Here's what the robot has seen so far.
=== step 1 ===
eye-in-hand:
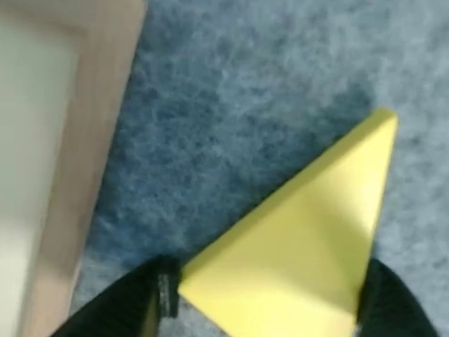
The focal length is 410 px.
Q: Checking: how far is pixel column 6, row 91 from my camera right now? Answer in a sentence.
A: The picture puts pixel column 6, row 91 at a depth of 0.096 m.
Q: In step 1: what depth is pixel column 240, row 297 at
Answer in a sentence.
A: Pixel column 240, row 297 appears at a camera distance of 0.108 m.
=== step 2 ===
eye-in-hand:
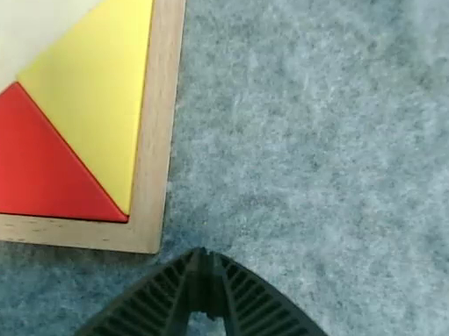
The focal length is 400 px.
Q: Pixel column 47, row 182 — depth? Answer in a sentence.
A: In camera coordinates, pixel column 47, row 182 has a depth of 0.139 m.
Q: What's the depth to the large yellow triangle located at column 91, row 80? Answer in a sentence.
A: The z-distance from the camera to the large yellow triangle located at column 91, row 80 is 0.145 m.
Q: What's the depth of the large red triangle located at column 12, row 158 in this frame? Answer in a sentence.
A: The picture puts the large red triangle located at column 12, row 158 at a depth of 0.142 m.
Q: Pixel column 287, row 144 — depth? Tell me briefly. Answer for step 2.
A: The depth at pixel column 287, row 144 is 0.142 m.
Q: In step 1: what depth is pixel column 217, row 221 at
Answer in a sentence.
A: From where the picture was taken, pixel column 217, row 221 is about 0.110 m away.
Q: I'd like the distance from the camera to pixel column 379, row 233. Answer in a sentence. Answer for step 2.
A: The distance between the lens and pixel column 379, row 233 is 0.132 m.
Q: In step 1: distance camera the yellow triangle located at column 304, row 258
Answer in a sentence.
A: Along the camera's viewing axis, the yellow triangle located at column 304, row 258 is 0.104 m out.
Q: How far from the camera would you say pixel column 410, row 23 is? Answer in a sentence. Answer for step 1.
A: Measured from the camera, pixel column 410, row 23 is 0.093 m away.
